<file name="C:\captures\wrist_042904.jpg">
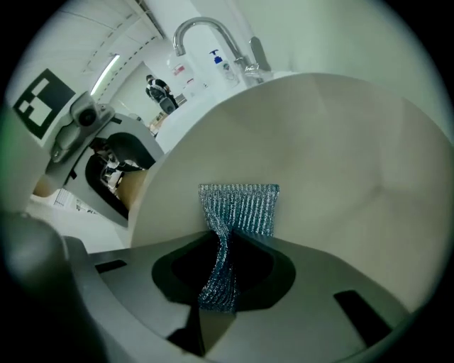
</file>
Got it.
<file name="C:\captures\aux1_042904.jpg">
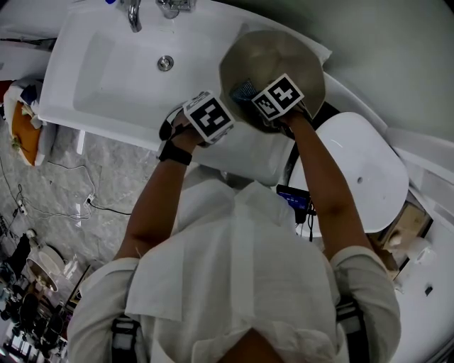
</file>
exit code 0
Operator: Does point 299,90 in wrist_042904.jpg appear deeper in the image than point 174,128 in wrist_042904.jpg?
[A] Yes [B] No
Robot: B
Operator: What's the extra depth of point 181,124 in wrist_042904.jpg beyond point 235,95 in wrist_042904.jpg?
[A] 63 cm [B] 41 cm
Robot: B
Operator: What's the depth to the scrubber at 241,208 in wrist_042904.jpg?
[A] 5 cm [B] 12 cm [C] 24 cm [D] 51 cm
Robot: B
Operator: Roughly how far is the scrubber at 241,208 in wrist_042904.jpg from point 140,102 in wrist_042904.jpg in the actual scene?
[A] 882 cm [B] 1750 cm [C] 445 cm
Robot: C
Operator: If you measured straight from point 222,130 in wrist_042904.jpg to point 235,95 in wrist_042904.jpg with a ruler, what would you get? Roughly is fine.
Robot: 4 cm
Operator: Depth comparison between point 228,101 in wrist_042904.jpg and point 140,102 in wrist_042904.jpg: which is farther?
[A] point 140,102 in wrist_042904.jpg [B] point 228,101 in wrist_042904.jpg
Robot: A
